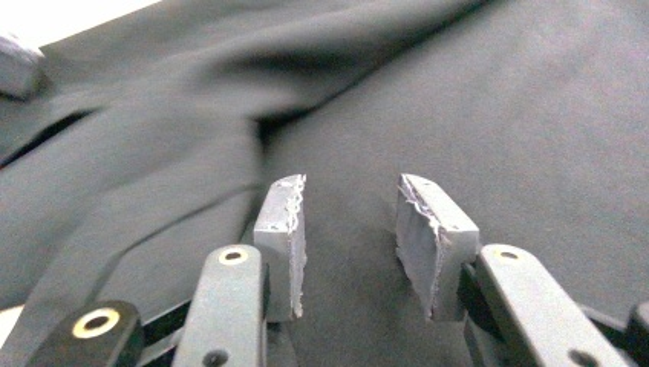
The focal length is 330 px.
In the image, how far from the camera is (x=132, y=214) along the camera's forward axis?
0.113 meters

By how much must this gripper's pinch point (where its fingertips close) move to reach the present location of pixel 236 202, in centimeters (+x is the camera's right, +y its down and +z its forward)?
(-4.0, 0.0, 0.7)

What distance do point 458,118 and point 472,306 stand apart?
0.098 m

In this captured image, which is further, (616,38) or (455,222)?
(616,38)

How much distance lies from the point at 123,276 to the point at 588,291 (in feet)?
0.476

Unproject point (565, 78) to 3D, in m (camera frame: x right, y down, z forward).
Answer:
(0.121, -0.052, 0.165)

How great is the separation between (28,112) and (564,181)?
0.243 m

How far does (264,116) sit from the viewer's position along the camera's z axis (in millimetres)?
148

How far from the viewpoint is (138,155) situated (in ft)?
0.421

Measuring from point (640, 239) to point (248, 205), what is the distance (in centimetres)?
14.7

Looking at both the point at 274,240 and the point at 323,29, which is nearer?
the point at 274,240

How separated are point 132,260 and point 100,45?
0.125 m

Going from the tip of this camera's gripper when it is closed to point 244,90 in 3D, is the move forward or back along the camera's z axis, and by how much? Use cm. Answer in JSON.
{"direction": "forward", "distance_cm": 3.9}

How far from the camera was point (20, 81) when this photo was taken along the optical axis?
137 millimetres

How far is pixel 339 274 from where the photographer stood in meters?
0.111

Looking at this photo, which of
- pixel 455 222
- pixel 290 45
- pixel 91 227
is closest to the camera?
pixel 455 222

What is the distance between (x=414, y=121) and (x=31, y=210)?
14.7cm

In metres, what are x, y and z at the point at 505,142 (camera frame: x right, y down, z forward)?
(0.078, -0.017, 0.142)

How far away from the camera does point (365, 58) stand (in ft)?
0.532

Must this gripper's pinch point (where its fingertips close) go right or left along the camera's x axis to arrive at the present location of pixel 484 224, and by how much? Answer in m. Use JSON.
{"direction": "right", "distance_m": 0.047}

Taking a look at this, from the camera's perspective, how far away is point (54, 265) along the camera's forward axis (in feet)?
0.336

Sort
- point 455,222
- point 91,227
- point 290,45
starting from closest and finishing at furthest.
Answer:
point 455,222
point 91,227
point 290,45

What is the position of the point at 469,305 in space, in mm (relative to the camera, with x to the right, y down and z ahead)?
(29, 24, 66)

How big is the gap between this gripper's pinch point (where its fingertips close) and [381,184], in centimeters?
2.2

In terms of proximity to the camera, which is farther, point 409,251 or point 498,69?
point 498,69

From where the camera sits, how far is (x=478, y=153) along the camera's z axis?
0.433 ft

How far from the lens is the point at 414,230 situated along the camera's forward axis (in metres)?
0.083
